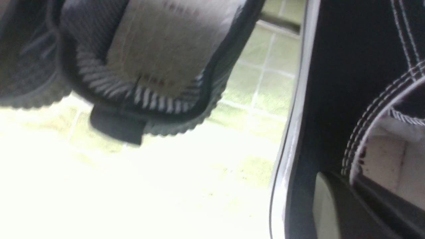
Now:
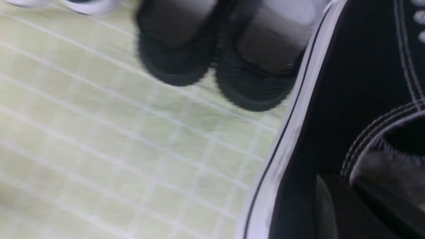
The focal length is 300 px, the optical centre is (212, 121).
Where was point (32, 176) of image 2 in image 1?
out of view
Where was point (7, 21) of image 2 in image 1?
out of view
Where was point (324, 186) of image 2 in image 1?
on the gripper
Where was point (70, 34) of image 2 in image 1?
out of view
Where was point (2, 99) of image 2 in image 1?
out of view
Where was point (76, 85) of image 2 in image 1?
out of view
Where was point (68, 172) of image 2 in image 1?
out of view
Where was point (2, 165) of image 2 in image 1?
out of view
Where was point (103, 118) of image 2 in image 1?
out of view
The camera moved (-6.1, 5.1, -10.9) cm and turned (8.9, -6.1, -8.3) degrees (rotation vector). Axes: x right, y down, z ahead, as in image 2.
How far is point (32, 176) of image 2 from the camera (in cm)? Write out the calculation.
Match in image 1: out of view, so can't triangulate
Estimated depth ≈ 39.5 cm
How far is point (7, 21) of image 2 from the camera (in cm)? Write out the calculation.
Match in image 1: out of view, so can't triangulate
Estimated depth ≈ 40.8 cm
